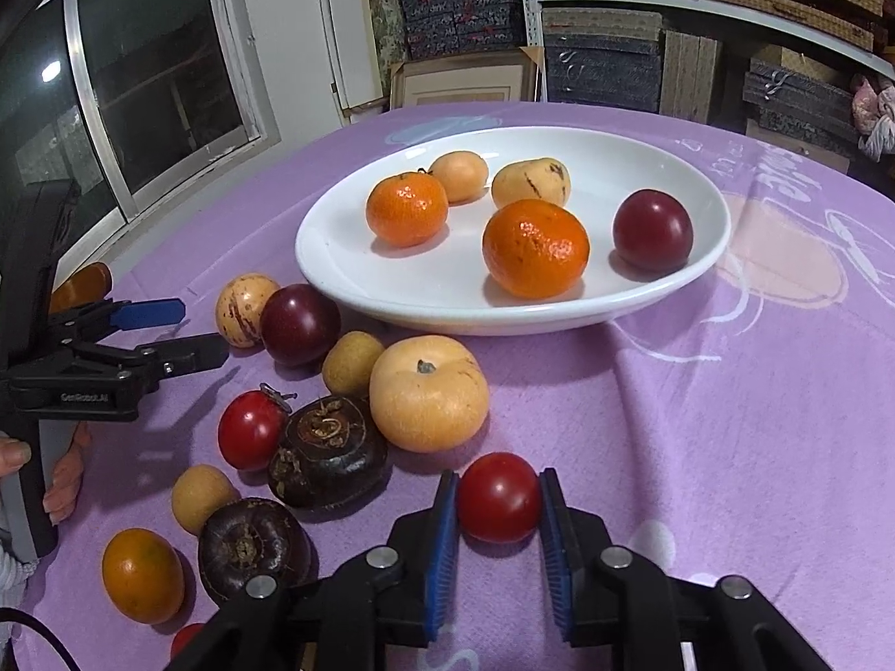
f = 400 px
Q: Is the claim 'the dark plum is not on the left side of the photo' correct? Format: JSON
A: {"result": "yes"}
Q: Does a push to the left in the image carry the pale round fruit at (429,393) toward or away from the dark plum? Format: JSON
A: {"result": "away from"}
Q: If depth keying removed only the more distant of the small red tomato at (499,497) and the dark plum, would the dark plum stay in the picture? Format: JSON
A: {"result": "no"}
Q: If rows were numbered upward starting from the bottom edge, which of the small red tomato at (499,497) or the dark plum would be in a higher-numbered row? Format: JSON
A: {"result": "the dark plum"}
